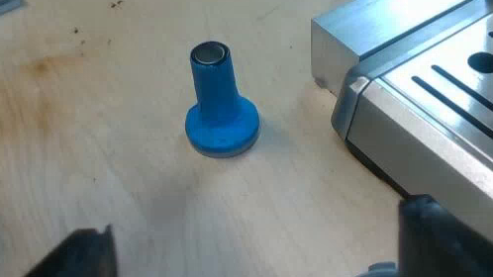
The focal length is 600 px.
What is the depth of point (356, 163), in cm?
38.7
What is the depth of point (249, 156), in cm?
40.0
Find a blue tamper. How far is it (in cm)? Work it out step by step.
Pixel: (224, 122)
Opposite edges: (222, 44), (222, 156)
Size in pixels = 156 − 44 = 112 px
Physical size ≈ 7.5 cm
Distance from the camera = focal length × physical size / size in pixels = 600 × 7.5 / 112 = 40.2 cm
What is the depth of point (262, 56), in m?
0.470
